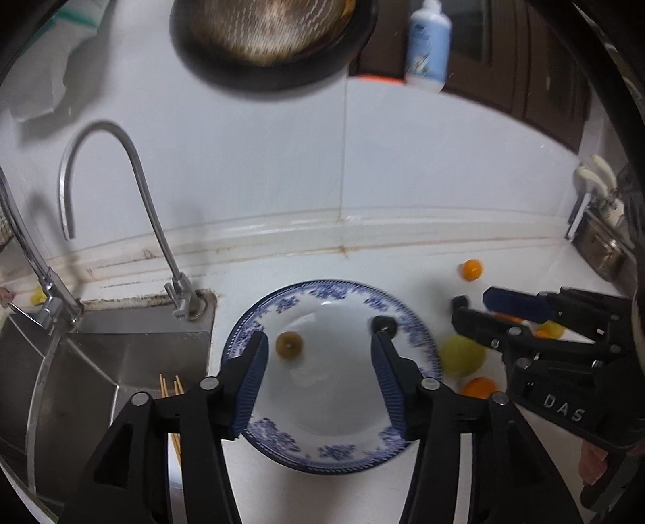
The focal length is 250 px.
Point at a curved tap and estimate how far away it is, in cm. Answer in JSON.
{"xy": [157, 226], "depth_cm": 21.3}
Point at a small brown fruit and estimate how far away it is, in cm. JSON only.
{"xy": [289, 344], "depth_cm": 22.7}
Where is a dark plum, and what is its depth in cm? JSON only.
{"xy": [383, 323], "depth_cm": 24.5}
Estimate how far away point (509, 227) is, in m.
0.400
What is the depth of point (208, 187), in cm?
28.9
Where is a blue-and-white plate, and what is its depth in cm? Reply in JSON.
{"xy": [322, 407], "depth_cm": 20.1}
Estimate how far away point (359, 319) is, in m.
0.274
